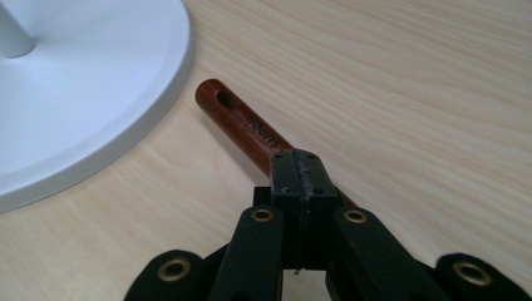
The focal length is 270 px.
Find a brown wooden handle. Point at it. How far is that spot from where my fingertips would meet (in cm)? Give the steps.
Where the fingertips would meet: at (286, 171), depth ≈ 11.2 cm
Brown wooden handle: at (242, 126), depth ≈ 11.6 cm
Ahead = object depth − fingertip depth = 11.6 − 11.2 = 0.4 cm
Right of the fingertips ≈ -1.8 cm
Down from the fingertips ≈ -1.9 cm
Distance = √(ahead² + right² + down²) = √(0.4² + (-1.8)² + (-1.9)²) = 2.6 cm
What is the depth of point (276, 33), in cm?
19.2
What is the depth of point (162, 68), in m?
0.160
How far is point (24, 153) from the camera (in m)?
0.130
